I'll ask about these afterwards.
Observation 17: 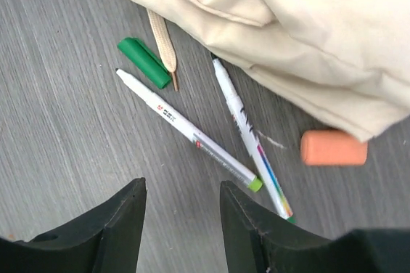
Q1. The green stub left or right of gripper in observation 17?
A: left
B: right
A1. A

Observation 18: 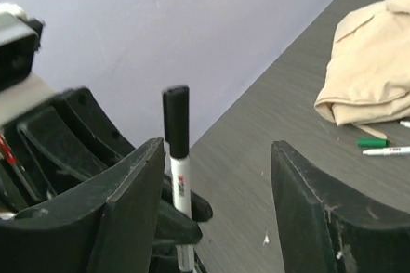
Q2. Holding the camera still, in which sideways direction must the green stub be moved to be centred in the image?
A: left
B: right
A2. A

